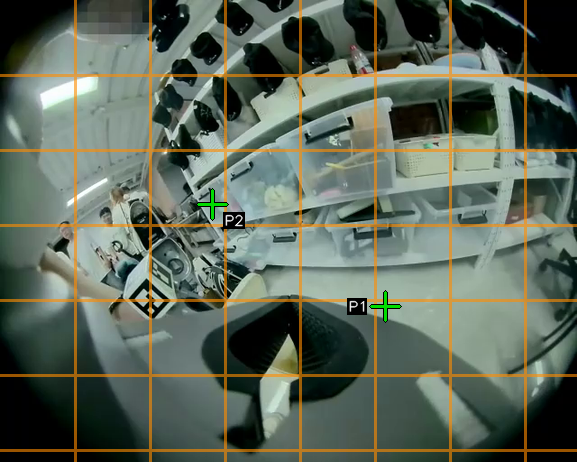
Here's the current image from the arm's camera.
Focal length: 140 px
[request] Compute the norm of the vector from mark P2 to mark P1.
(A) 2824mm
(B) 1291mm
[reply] B
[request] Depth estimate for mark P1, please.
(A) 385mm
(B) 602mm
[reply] B
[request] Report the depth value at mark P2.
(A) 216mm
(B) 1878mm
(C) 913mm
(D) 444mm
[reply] C
